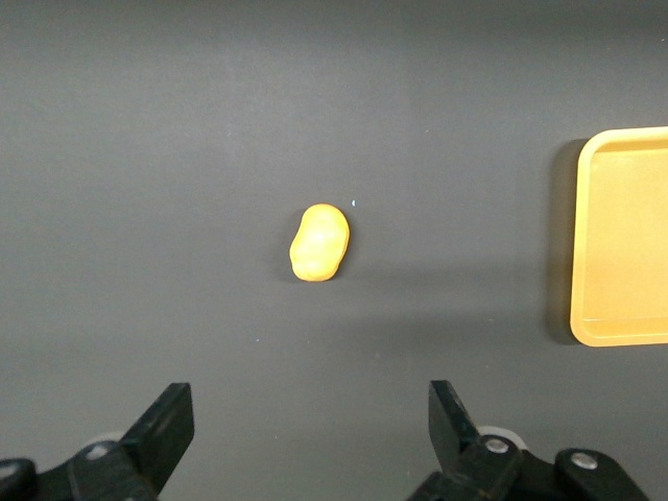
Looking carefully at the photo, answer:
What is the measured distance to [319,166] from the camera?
0.494 metres

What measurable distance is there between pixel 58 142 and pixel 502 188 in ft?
1.790

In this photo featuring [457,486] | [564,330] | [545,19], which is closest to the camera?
[457,486]

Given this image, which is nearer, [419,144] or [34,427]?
[419,144]

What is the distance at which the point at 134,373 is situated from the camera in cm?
54.5

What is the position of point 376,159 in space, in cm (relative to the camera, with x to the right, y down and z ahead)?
(4.7, -11.7, 49.2)

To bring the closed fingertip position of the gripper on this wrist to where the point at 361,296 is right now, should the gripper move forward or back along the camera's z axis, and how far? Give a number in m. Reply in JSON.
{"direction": "forward", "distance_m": 0.361}

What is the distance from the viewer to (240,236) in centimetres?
51.0

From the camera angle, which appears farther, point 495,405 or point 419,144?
point 495,405

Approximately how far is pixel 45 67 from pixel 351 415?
57.8cm

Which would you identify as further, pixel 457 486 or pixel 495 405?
pixel 495 405

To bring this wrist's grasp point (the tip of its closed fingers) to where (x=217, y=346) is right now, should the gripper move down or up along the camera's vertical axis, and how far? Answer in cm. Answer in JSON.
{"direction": "down", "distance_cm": 5.9}

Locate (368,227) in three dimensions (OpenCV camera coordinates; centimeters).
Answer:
(4.0, -3.5, 50.8)

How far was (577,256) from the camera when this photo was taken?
491 mm

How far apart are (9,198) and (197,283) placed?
25.4 centimetres

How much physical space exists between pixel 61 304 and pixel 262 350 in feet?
0.888

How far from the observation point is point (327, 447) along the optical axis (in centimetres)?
56.5

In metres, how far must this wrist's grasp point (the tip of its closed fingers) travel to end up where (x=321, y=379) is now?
0.396

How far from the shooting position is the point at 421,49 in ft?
1.536

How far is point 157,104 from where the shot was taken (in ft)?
1.574

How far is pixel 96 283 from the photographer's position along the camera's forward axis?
0.521m

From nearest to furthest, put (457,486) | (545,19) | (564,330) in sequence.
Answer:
(457,486) < (545,19) < (564,330)

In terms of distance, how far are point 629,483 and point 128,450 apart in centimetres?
12.6

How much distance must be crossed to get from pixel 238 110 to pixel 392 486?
1.808 ft

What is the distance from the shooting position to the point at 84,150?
490 mm

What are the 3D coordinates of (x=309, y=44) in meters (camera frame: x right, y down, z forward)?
(-0.032, -0.245, 0.467)

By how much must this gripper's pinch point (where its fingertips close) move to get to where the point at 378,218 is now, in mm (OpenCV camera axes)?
(62, -108, 342)
